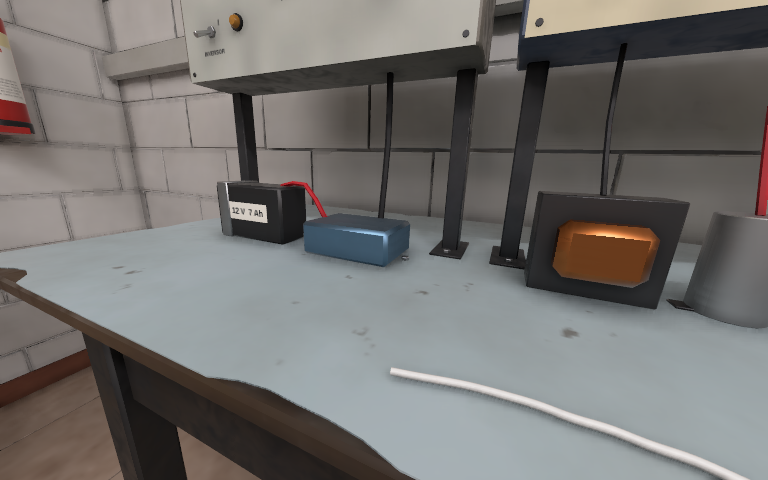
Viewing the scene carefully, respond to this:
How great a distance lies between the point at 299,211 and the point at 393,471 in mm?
420

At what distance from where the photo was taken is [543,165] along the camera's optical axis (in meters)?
0.65

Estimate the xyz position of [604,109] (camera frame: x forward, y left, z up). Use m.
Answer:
(0.584, -0.470, 0.278)

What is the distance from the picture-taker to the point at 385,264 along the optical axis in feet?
1.21

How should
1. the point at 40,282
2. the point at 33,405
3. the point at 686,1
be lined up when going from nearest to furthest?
the point at 686,1 → the point at 40,282 → the point at 33,405

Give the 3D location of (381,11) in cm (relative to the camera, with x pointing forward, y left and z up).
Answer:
(34.3, 0.3, 28.7)

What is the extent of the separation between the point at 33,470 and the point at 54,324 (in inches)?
22.01

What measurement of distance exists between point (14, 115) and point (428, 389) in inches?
59.10

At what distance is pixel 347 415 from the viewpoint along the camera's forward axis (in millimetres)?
150

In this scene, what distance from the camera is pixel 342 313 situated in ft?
0.83

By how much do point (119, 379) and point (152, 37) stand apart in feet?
4.52

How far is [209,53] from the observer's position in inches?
18.51

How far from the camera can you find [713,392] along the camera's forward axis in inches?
6.87

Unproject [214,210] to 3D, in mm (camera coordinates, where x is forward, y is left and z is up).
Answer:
(1164, 721, 125)

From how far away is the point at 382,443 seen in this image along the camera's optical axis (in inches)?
5.33

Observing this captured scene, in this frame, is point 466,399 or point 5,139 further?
point 5,139

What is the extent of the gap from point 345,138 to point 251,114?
308 millimetres

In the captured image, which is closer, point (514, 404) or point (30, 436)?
point (514, 404)

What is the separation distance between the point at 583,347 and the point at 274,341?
0.792ft

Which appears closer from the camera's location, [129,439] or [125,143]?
[129,439]

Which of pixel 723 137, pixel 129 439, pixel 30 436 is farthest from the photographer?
pixel 30 436

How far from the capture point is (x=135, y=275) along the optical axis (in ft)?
1.05

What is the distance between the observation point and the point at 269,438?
0.742 feet
